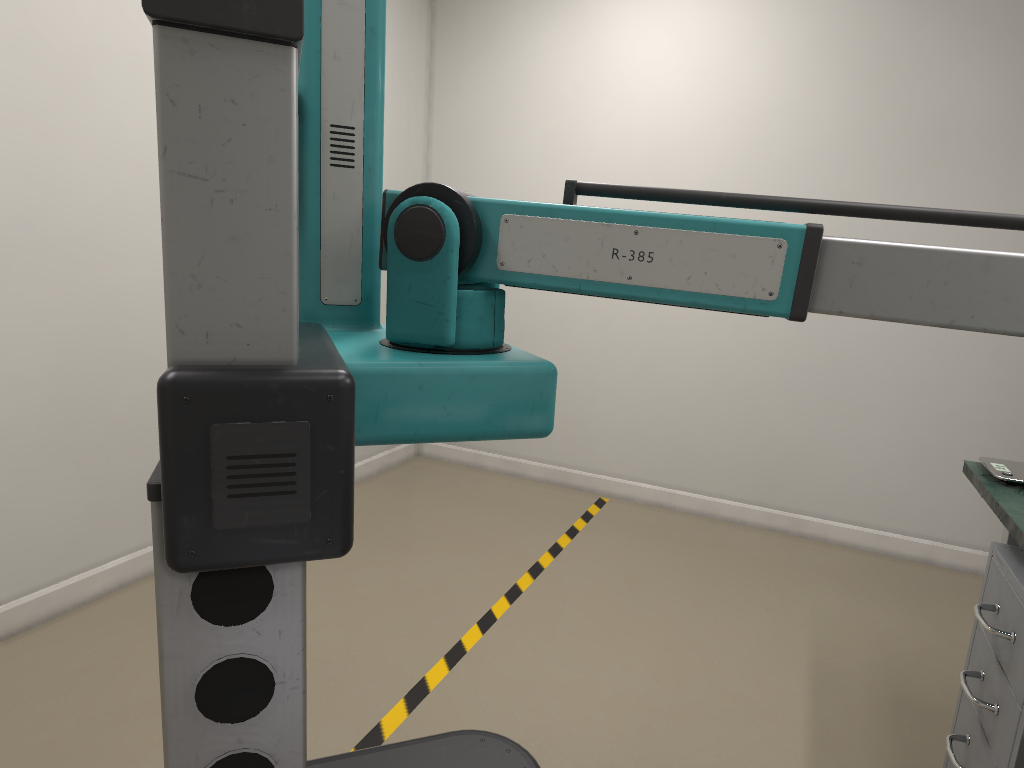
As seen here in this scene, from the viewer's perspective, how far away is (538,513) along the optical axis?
9.602ft

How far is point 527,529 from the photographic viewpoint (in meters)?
2.745

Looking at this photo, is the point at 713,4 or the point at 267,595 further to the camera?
the point at 713,4

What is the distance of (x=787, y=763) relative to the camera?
151.2 cm

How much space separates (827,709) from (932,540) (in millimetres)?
1301

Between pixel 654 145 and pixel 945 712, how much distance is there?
7.655ft

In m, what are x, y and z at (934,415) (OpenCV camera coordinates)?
(1.700, 0.127, 2.564)

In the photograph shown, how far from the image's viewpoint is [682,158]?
111.26 inches

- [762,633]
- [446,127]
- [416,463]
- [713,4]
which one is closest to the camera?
[762,633]

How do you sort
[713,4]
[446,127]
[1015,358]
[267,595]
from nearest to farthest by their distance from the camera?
[267,595] < [1015,358] < [713,4] < [446,127]

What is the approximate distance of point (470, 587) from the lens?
223.2 centimetres

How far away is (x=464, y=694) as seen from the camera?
168.3 centimetres

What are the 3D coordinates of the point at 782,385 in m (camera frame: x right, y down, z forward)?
(1.184, 0.007, 2.789)

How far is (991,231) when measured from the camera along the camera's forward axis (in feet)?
7.869

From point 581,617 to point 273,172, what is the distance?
1882 millimetres

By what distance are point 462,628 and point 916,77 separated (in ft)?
8.545

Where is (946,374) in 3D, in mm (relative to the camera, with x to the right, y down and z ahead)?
(1722, -38, 2526)

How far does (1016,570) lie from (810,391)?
162.6cm

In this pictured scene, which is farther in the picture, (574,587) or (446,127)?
(446,127)

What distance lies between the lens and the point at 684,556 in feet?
8.451

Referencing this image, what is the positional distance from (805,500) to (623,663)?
140.1cm

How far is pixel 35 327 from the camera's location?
1769 mm
